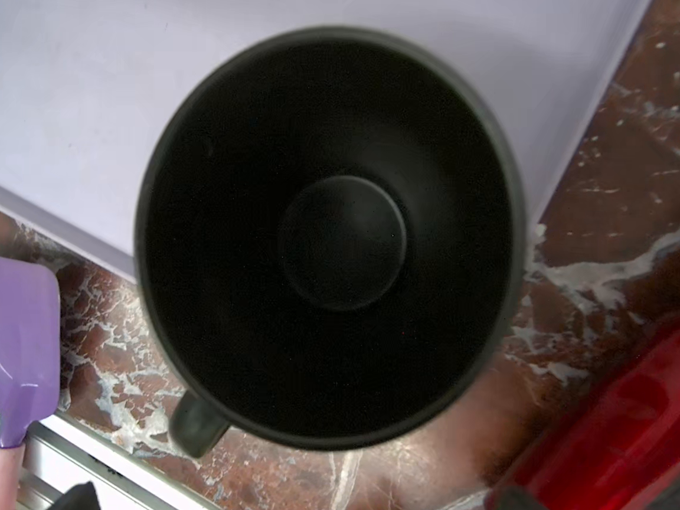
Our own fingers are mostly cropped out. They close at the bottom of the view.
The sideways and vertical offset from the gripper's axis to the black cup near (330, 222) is 2.1 centimeters to the right and 2.6 centimeters up.
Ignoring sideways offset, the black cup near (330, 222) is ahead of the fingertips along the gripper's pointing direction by 11.1 centimeters.
